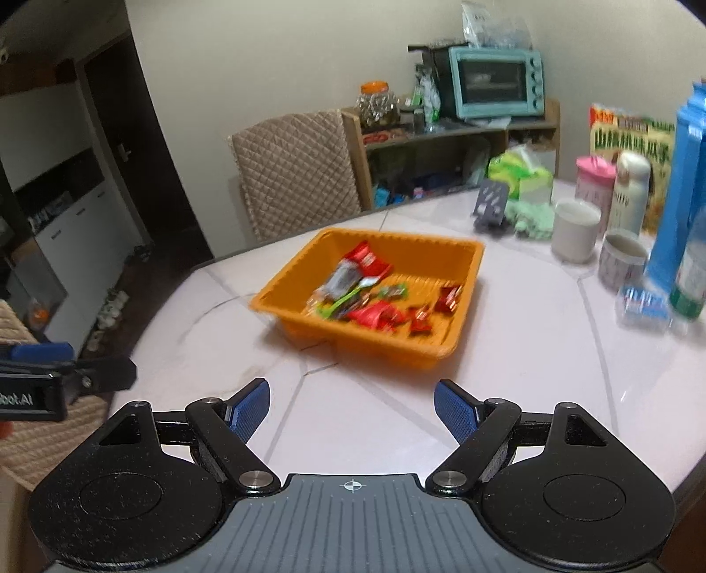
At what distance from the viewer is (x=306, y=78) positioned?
3.726 ft

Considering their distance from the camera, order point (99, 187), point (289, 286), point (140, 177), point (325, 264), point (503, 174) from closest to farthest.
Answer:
point (289, 286), point (325, 264), point (503, 174), point (99, 187), point (140, 177)

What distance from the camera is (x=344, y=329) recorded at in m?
0.363

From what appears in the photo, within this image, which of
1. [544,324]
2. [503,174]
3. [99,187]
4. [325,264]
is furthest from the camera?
[99,187]

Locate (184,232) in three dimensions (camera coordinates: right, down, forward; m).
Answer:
(-1.629, -0.702, 2.831)

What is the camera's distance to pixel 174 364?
1.540ft

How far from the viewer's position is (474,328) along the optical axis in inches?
16.30

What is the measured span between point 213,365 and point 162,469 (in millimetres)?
436

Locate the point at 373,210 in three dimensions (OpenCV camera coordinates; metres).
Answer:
(0.047, -0.215, 0.730)

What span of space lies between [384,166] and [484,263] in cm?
105.8

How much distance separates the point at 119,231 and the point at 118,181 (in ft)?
1.609

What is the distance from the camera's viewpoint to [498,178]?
0.655m

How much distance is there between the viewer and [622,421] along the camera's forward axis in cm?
25.8

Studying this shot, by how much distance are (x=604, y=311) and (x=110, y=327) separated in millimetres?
2608

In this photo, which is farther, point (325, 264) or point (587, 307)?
point (325, 264)

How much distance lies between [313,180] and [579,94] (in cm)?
115.4

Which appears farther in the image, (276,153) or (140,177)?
(140,177)

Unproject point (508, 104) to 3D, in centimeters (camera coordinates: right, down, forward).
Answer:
(63.8, -82.8, 106.2)

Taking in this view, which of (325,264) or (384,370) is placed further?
(325,264)

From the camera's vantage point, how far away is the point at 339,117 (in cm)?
107.3

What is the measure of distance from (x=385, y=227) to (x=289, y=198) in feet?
2.241

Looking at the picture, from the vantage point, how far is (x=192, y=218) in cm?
276.0

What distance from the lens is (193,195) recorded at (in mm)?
1338
